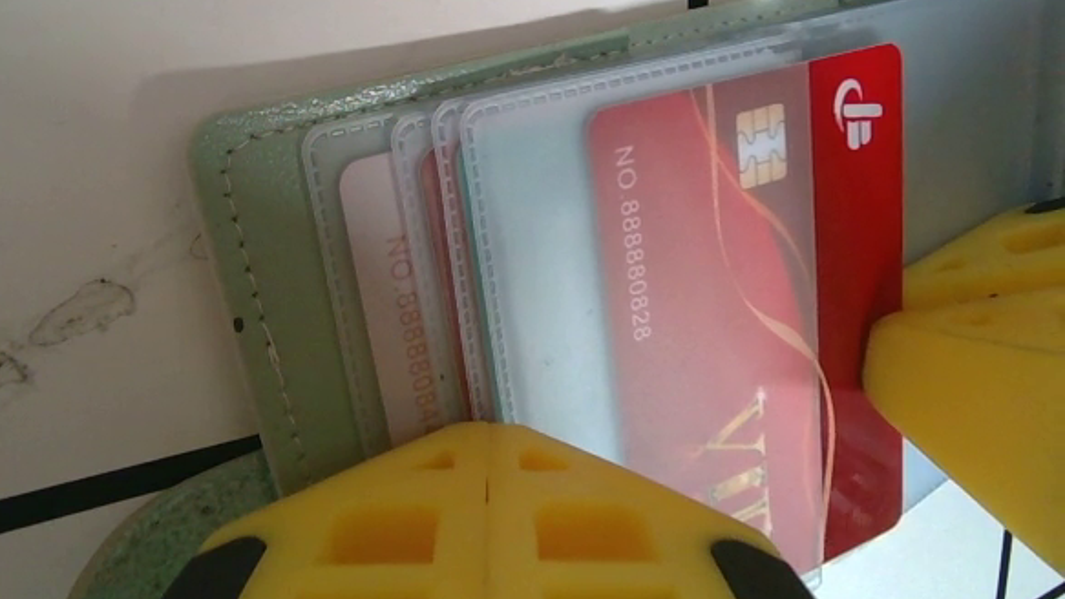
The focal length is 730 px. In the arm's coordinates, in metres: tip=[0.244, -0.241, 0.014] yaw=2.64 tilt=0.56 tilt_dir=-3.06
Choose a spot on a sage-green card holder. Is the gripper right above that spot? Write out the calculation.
Sage-green card holder: at (253, 283)
Going straight down, the gripper lands at: (463, 435)
Error right in the image ≈ -0.026 m
Error up in the image ≈ 0.025 m
Image right, in the arm's axes = (cos(yaw), sin(yaw)) = (cos(2.64), sin(2.64)) = (-0.877, 0.481)
Image up, in the arm's axes = (-sin(yaw), cos(yaw)) = (-0.481, -0.877)
Move = error right * image right + error up * image up = -0.026 * (-0.877, 0.481) + 0.025 * (-0.481, -0.877) = (0.011, -0.034) m
Goal = tip + move = (0.244, -0.241) + (0.011, -0.034) = (0.255, -0.275) m
Length of the move = sqrt(0.011^2 + (-0.034)^2) = 0.036 m
Lined up (within 0.02 m)? 0.036 >= 0.02, so no
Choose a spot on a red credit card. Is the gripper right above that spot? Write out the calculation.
Red credit card: at (718, 283)
Going straight down, the gripper lands at: (463, 435)
Error right in the image ≈ 0.033 m
Error up in the image ≈ 0.021 m
Image right, in the arm's axes = (cos(yaw), sin(yaw)) = (cos(2.64), sin(2.64)) = (-0.877, 0.481)
Image up, in the arm's axes = (-sin(yaw), cos(yaw)) = (-0.481, -0.877)
Move = error right * image right + error up * image up = 0.033 * (-0.877, 0.481) + 0.021 * (-0.481, -0.877) = (-0.039, -0.003) m
Goal = tip + move = (0.244, -0.241) + (-0.039, -0.003) = (0.205, -0.244) m
Length of the move = sqrt((-0.039)^2 + (-0.003)^2) = 0.039 m
Lined up (within 0.02 m)? 0.039 >= 0.02, so no
